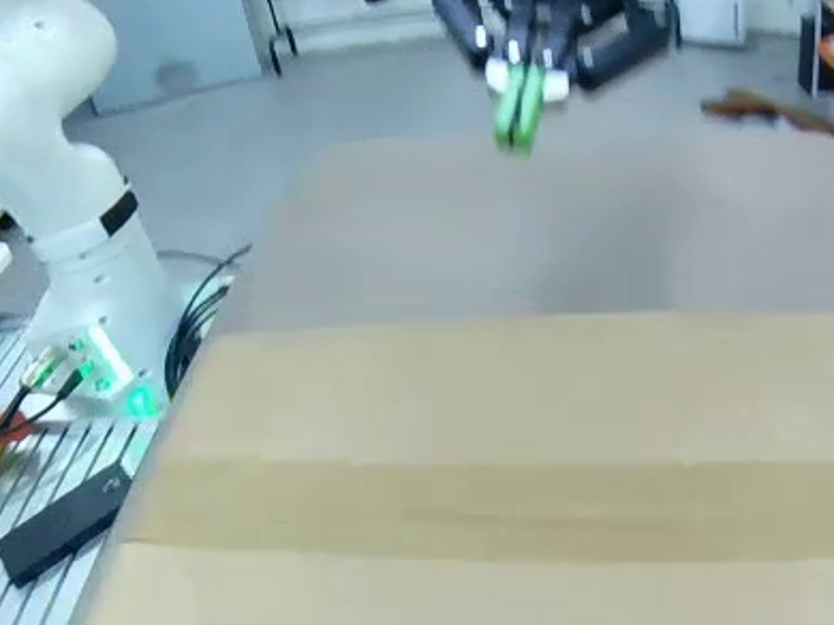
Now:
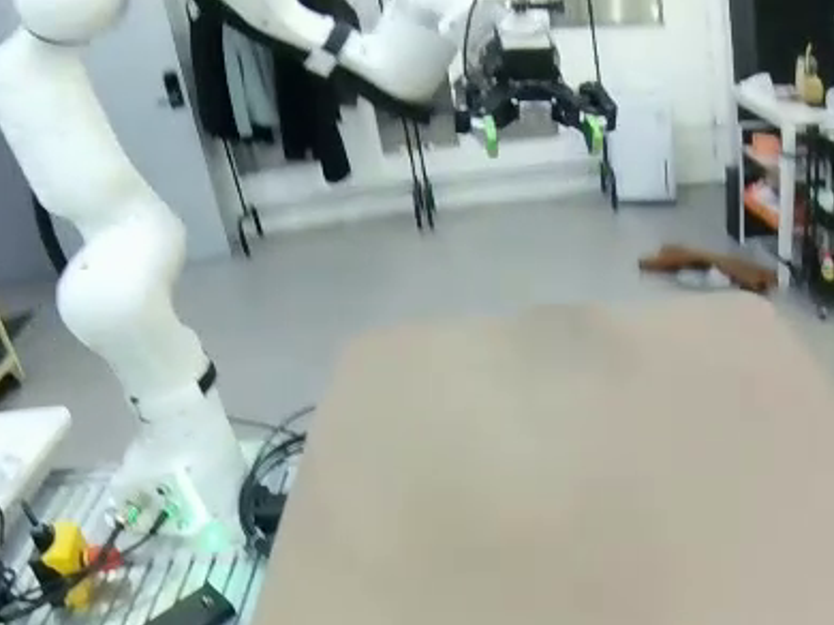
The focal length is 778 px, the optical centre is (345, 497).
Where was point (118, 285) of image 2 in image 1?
out of view
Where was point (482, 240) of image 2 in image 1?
hidden
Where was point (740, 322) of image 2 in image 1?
[813, 169]
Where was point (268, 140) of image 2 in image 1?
out of view
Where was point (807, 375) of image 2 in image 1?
out of view
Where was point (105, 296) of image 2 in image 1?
out of view
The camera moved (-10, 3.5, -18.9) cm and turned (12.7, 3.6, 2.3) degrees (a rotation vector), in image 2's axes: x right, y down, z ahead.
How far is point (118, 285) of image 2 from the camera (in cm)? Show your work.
Match in image 1: out of view, so can't triangulate
Depth by eye ~ 73.1 cm
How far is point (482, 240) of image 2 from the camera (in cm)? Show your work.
Match in image 1: hidden, so can't triangulate
Depth by eye ~ 329.6 cm
